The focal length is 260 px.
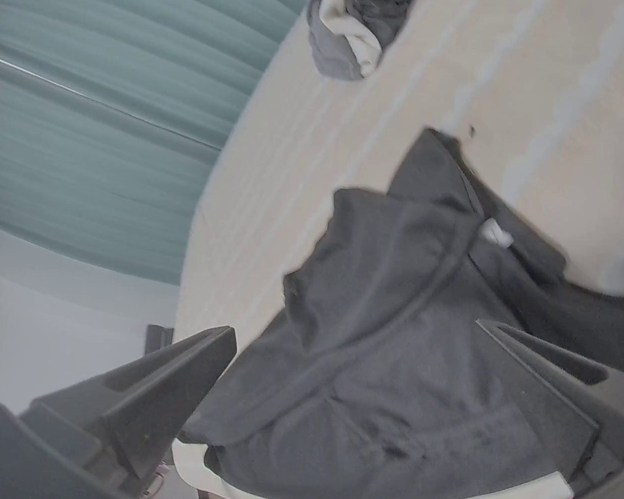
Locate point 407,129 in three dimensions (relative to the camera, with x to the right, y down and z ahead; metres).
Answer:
(0.083, -0.104, 0.201)

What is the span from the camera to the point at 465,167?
14.8 centimetres

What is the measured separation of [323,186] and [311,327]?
16.0 centimetres

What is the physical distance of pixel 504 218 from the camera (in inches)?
4.71

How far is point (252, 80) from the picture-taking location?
133.7 centimetres

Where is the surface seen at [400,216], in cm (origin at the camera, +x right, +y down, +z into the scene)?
(6.3, -2.2, 17.6)

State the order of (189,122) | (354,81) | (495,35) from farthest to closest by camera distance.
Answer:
(189,122) → (354,81) → (495,35)

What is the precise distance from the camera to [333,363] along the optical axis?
0.655 ft

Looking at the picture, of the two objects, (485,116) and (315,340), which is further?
(315,340)

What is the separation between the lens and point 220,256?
2.182 ft

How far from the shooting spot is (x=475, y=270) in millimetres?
122

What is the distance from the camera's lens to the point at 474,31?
0.146m

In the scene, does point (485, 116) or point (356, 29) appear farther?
point (356, 29)

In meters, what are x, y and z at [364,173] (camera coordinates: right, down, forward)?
(0.051, -0.073, 0.242)

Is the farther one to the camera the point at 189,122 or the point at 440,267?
the point at 189,122

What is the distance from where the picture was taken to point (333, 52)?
0.905ft

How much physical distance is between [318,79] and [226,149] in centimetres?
93.1

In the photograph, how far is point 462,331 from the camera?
0.407 feet

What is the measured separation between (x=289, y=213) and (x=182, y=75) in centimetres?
146.3

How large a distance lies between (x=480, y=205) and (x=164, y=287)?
2.861 m

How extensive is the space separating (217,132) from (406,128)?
64.72 inches

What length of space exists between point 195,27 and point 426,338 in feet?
5.505

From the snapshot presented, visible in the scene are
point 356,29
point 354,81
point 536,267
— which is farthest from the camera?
point 354,81
